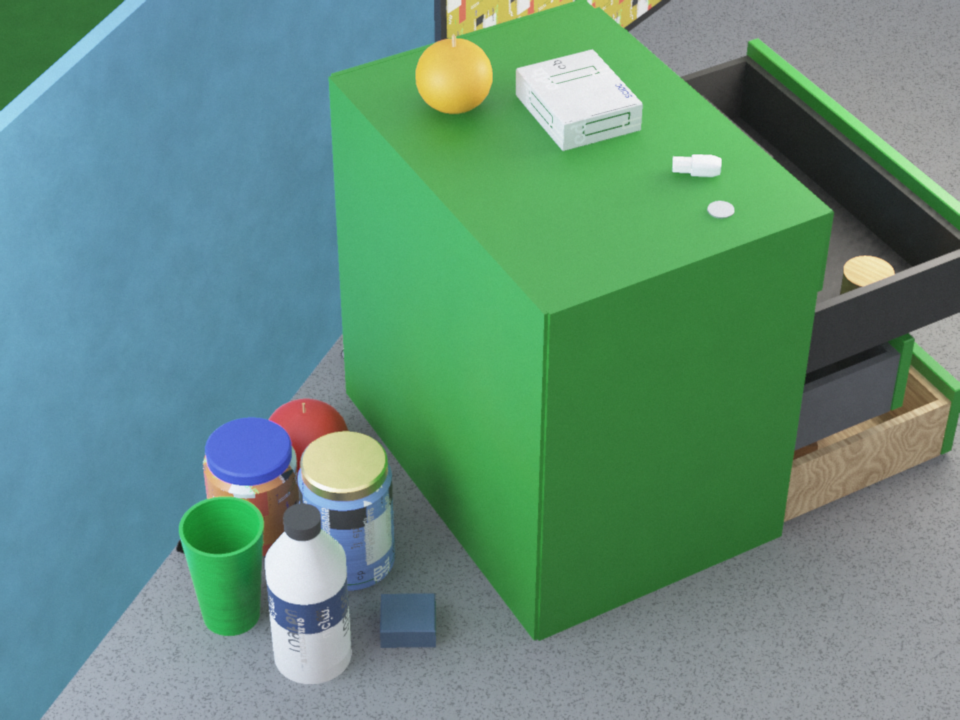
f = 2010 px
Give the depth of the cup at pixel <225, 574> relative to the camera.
approximately 1.66m

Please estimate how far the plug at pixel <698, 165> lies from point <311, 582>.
approximately 0.45m

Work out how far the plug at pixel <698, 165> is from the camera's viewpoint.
approximately 1.60m

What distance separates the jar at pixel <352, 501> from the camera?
approximately 1.69m

